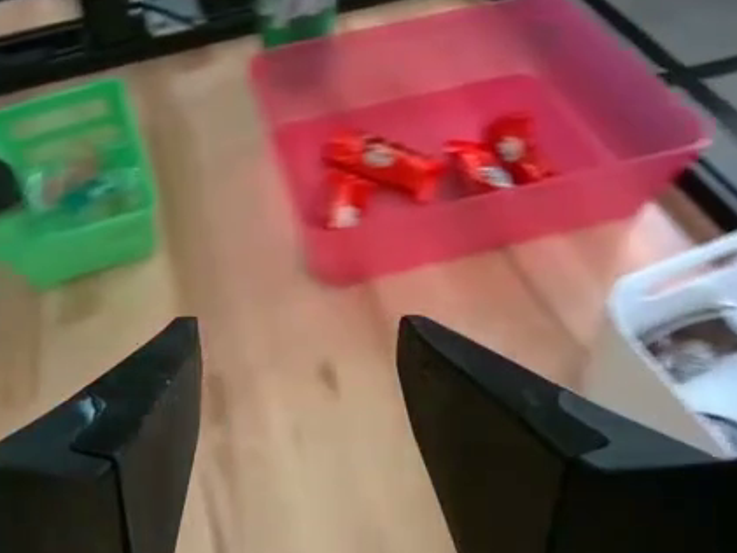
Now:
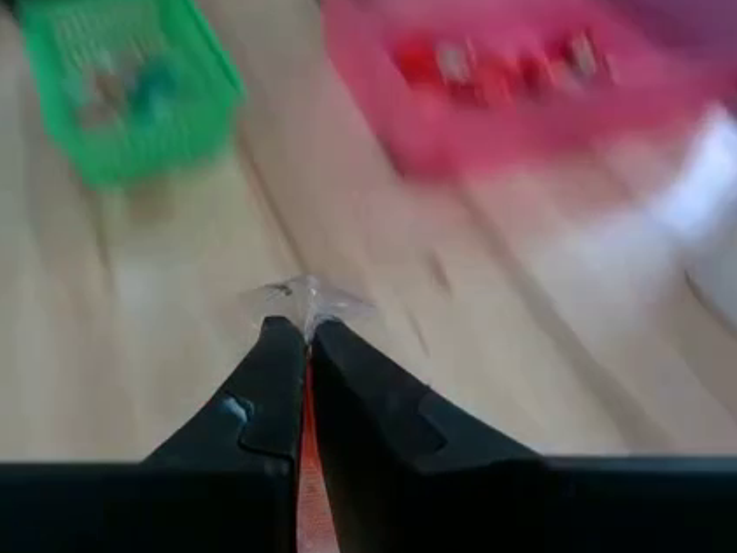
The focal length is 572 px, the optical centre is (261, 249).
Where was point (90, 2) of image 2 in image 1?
[47, 111]
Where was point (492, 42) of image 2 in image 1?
[431, 132]
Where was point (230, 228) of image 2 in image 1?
[148, 329]
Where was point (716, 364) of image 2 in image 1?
hidden
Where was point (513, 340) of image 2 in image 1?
[389, 453]
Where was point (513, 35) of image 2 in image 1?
[454, 124]
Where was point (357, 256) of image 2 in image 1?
[258, 360]
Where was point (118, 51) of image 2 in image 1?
[76, 151]
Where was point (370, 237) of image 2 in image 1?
[273, 340]
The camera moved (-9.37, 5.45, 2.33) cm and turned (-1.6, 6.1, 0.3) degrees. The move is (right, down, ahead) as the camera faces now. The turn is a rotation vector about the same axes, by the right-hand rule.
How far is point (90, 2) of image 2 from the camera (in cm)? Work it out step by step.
Same point in image 1: (47, 111)
Lens distortion: small
Without the rotation = (47, 111) rotated by (1.6, -6.1, -0.3) degrees = (-28, 88)
Parallax in x = -28 - 90 = -118 px
Pixels from centre = -28 - 261 = -289 px
Depth = (focal length * move right - pixels from centre * move ahead) / parallax = (572 * (-9.37) - (-289) * 2.33) / (-118) = (-5359.64 - (-673.37)) / (-118) = -4686.27 / (-118) = 39.7 cm
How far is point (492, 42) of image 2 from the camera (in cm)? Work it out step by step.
Same point in image 1: (431, 132)
Lens distortion: small
Without the rotation = (431, 132) rotated by (1.6, -6.1, -0.3) degrees = (367, 118)
Parallax in x = 367 - 492 = -125 px
Pixels from centre = 367 - 261 = 106 px
Depth = (focal length * move right - pixels from centre * move ahead) / parallax = (572 * (-9.37) - 106 * 2.33) / (-125) = (-5359.64 - 246.98) / (-125) = -5606.62 / (-125) = 44.9 cm
